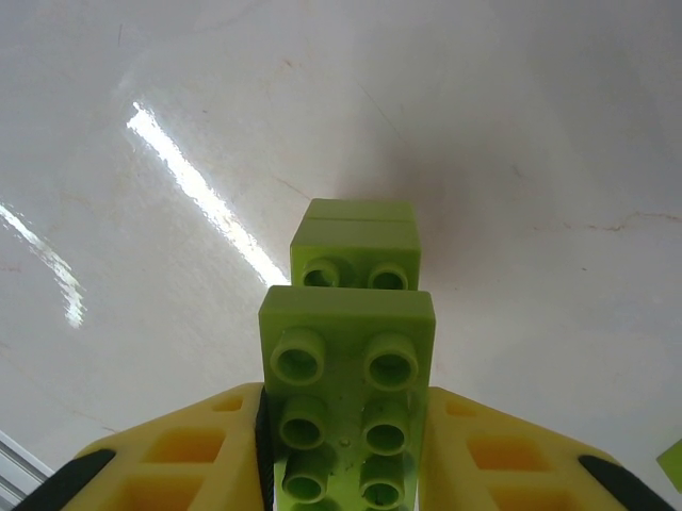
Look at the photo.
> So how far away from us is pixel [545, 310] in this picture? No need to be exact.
0.19 m
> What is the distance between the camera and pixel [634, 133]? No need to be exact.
0.15 m
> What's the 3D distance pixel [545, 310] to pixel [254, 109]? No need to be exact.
0.15 m
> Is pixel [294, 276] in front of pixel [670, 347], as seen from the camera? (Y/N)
Y
